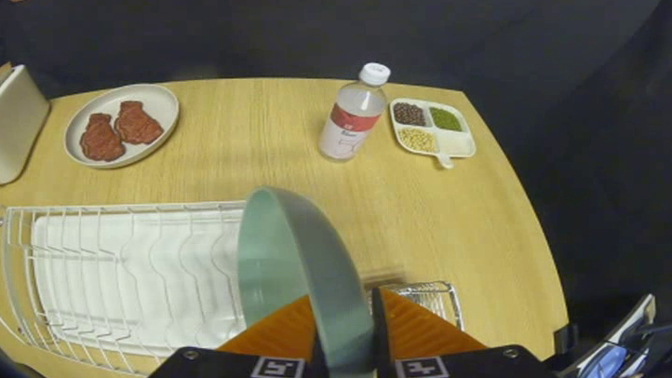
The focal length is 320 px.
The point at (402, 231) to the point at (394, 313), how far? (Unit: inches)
approx. 12.4 inches
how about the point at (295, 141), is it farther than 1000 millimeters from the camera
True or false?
false
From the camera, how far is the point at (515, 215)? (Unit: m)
approx. 0.487 meters
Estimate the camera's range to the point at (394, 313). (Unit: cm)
approx. 11.6 centimeters
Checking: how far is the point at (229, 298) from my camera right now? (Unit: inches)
approx. 12.8 inches
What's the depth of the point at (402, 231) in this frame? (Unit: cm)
approx. 42.3 centimeters
